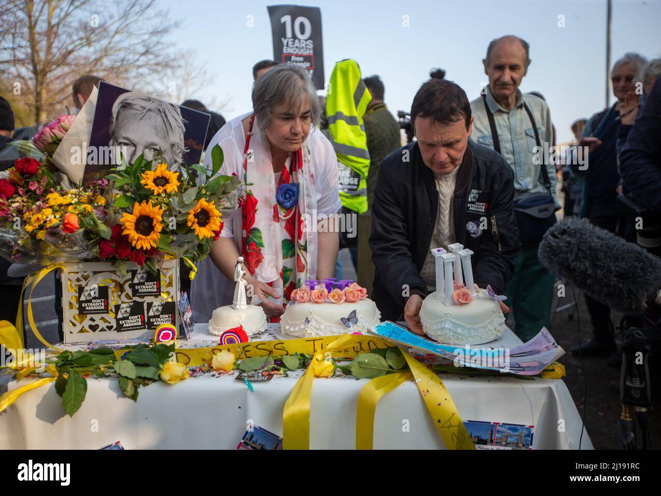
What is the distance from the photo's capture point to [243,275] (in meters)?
1.92

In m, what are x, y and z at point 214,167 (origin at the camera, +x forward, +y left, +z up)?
(1.83, 0.41, 0.29)

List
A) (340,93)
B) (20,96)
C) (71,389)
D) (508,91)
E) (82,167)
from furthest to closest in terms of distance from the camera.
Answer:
(20,96) > (340,93) > (508,91) > (82,167) > (71,389)

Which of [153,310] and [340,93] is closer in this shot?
[153,310]

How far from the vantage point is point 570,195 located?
5.93 metres

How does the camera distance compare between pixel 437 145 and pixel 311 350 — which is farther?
pixel 437 145

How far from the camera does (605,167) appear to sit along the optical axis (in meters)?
3.79

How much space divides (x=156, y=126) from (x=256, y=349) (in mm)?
909

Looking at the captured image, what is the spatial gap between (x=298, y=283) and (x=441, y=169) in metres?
0.87

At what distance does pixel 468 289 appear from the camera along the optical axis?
5.36ft

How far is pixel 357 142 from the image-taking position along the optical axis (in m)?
4.01

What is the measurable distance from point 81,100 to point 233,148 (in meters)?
1.82

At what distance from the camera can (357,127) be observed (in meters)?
4.02

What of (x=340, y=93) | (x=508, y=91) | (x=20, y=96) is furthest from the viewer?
(x=20, y=96)

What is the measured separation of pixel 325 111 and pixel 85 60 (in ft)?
15.4

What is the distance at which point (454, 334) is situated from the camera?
1580 millimetres

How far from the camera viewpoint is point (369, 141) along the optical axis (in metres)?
4.41

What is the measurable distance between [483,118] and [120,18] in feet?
22.3

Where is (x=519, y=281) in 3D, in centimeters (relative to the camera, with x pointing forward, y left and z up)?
(314, -115, -21)

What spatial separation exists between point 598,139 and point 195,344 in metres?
3.33

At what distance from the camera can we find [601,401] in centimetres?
326

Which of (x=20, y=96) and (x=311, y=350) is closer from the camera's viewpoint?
(x=311, y=350)

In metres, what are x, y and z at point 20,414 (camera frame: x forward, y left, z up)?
(1.51, 0.91, -0.49)
